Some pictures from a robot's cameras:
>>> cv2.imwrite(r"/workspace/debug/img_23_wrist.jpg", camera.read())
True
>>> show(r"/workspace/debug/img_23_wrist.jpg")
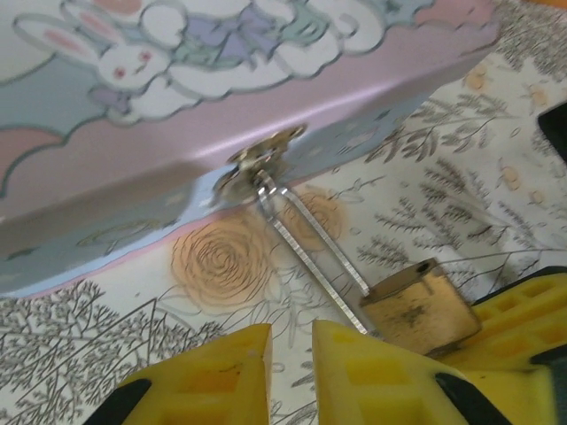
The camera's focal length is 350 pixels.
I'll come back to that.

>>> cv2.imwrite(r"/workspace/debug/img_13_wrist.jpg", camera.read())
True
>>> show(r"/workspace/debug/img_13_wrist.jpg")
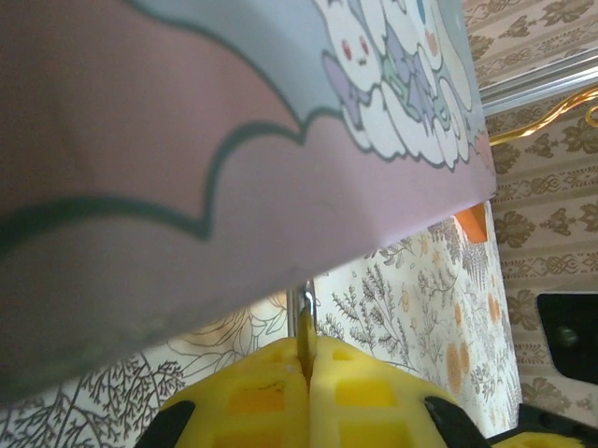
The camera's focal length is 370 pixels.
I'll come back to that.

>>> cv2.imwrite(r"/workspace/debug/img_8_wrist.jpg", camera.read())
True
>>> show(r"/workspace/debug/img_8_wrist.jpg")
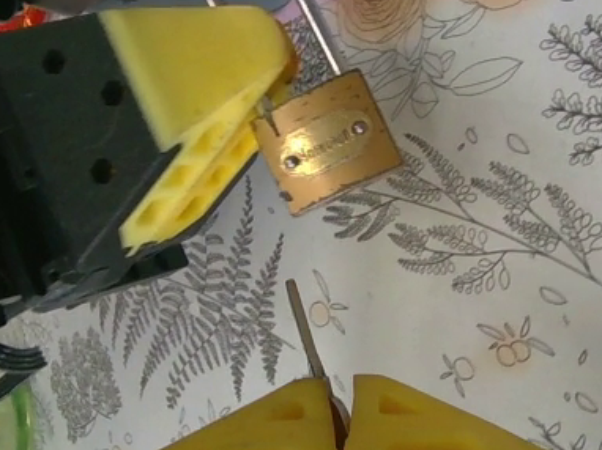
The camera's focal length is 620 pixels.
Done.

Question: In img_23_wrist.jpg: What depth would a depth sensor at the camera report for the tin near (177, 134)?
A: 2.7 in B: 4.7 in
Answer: A

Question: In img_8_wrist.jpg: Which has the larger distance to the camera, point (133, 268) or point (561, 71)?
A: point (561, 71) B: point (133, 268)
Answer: B

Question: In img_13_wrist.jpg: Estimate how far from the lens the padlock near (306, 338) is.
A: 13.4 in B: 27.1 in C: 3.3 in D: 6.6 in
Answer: C

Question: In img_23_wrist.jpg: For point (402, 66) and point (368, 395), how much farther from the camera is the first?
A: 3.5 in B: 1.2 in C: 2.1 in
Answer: B

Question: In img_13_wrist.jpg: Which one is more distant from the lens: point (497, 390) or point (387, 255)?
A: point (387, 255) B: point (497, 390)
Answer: B

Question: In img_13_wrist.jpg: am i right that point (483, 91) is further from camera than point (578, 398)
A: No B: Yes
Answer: B

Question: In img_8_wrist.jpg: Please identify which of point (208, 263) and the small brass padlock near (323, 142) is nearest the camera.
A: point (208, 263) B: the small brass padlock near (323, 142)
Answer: B

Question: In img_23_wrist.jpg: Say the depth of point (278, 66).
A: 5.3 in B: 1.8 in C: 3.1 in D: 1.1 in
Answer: C

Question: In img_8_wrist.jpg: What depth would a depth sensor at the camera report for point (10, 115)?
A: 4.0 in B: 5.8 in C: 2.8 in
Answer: B

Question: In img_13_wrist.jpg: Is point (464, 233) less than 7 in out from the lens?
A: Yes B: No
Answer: B

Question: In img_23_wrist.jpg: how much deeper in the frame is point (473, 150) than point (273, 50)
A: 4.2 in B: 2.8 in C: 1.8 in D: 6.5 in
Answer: A

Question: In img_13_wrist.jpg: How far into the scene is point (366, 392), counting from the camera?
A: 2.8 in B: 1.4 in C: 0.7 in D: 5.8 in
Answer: A

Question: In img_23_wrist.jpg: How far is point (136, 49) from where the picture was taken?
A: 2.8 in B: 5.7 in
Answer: A

